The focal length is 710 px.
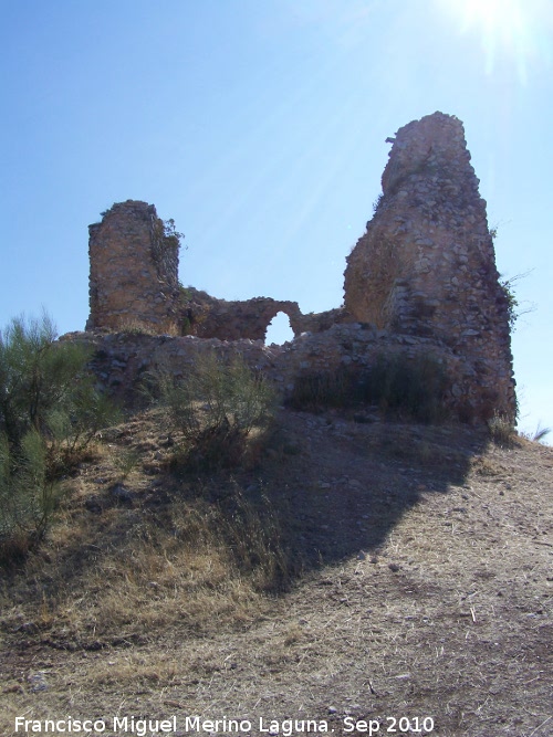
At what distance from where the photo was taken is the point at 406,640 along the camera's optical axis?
447 centimetres

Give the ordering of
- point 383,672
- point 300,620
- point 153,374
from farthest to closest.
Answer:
point 153,374 → point 300,620 → point 383,672

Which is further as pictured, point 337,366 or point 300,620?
point 337,366

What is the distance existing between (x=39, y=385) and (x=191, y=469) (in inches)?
84.6

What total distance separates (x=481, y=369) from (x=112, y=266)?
7050 millimetres

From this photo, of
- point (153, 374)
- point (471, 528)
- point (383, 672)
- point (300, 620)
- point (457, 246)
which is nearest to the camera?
point (383, 672)

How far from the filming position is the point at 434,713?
12.1 ft

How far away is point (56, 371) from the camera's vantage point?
333 inches

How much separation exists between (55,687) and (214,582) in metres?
1.43

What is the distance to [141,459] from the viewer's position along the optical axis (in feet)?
26.2

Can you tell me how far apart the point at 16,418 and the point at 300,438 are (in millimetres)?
3340

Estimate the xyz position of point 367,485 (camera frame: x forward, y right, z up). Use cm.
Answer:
(752, 97, -124)

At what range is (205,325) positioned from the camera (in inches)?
669

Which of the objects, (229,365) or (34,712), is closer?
(34,712)

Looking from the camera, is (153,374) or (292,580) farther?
(153,374)

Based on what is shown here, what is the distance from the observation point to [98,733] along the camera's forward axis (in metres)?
3.82

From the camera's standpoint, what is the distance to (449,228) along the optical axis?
12320mm

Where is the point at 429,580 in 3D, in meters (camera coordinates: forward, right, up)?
(5.34, 1.15, -1.60)

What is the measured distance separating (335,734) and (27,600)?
118 inches

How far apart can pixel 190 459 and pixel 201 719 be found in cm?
409

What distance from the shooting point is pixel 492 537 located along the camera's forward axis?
6.37 metres

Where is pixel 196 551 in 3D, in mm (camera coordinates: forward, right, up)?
(6000, -679, -1555)

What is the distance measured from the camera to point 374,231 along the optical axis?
1301 centimetres
